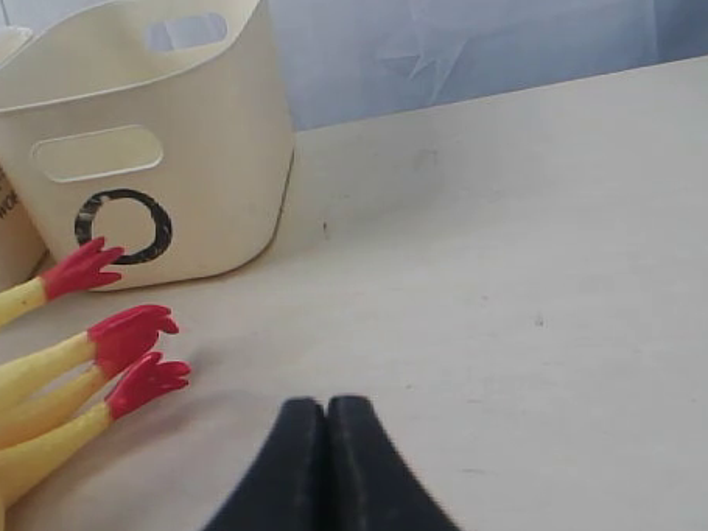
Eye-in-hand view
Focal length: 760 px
Input: The surface at (31, 14) and the surface at (223, 481): distance?
Output: 24.6 in
Input: Give me the direct distance from the surface at (402, 151) to the surface at (115, 7).
Output: 11.0 in
Input: For this image, is the surface at (31, 14) less than 10 in away from the camera? Return a boolean.
Output: False
Input: Would the surface at (548, 53) be more than 20 in from the camera in this shot? Return a boolean.
Output: True
